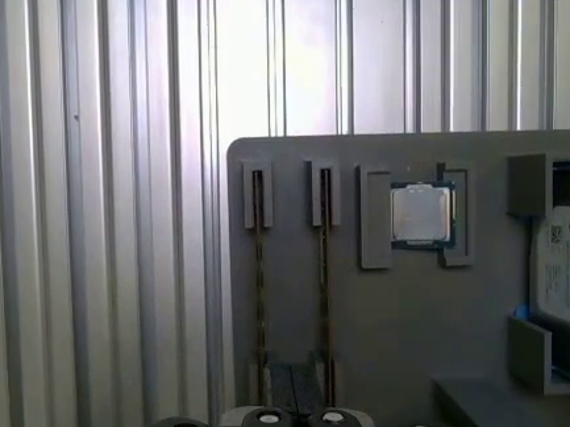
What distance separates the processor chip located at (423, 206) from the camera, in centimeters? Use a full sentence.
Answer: In camera coordinates, the processor chip located at (423, 206) has a depth of 28.7 cm.
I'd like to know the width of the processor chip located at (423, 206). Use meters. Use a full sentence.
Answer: A grasp on the processor chip located at (423, 206) requires a jaw opening of about 0.034 m.
